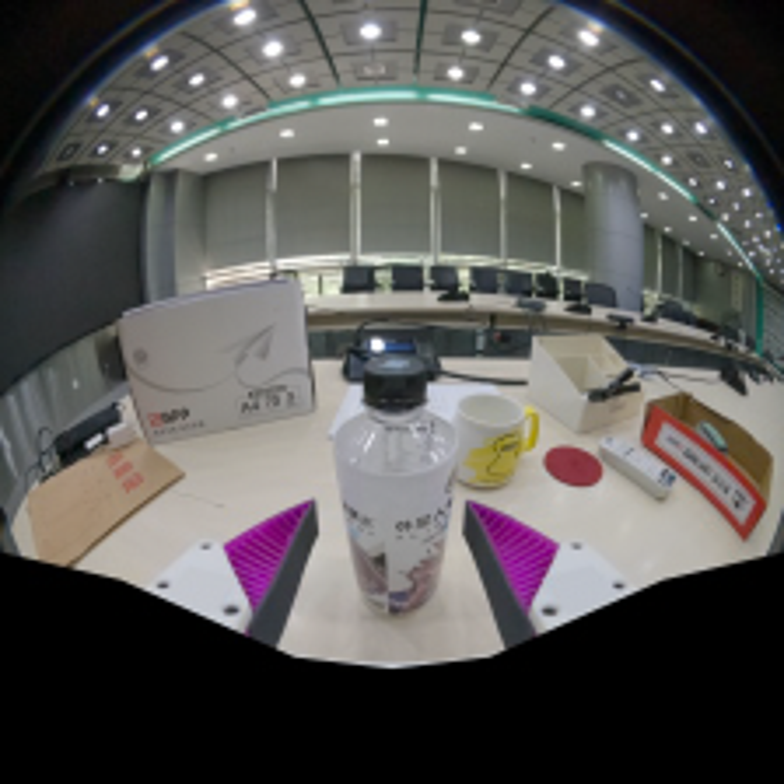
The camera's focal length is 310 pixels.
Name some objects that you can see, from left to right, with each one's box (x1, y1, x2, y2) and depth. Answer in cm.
white cardboard box: [119, 280, 315, 444], 40.9 cm
white paper sheet: [329, 382, 497, 438], 56.1 cm
clear plastic bottle: [332, 357, 458, 616], 13.7 cm
black office chair: [340, 266, 374, 294], 438.0 cm
black office chair: [392, 266, 424, 290], 451.6 cm
black office chair: [430, 266, 458, 290], 471.6 cm
white yellow mug: [455, 396, 539, 486], 29.9 cm
black office chair: [469, 266, 500, 294], 472.0 cm
black office chair: [504, 270, 532, 298], 489.8 cm
white open box: [528, 336, 644, 434], 49.9 cm
black office chair: [536, 273, 560, 301], 501.0 cm
red round coaster: [546, 448, 602, 486], 34.7 cm
black office chair: [564, 276, 584, 301], 521.0 cm
black office chair: [584, 284, 616, 308], 288.1 cm

